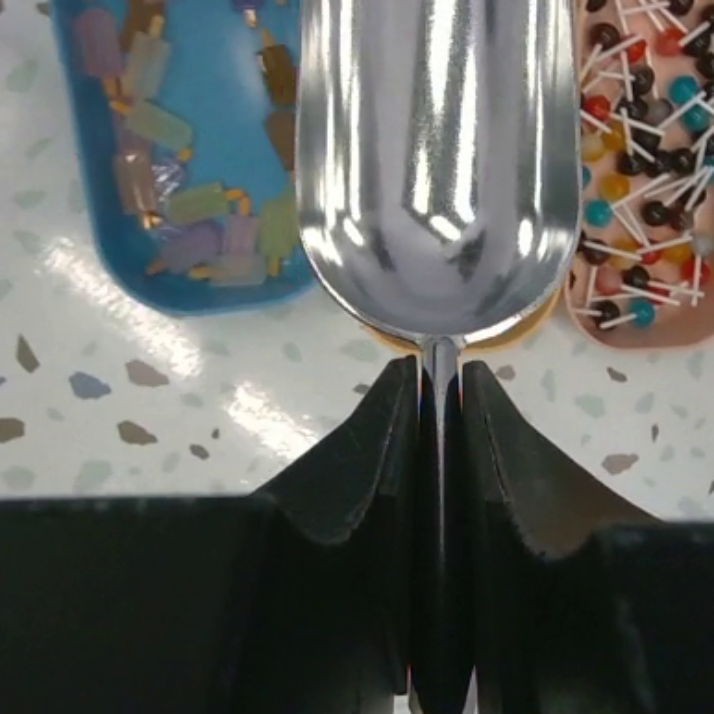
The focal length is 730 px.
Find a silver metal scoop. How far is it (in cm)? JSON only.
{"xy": [439, 171], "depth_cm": 13.7}
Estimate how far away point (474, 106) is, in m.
0.142
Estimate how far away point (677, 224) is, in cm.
38.2
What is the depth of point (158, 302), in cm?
30.9
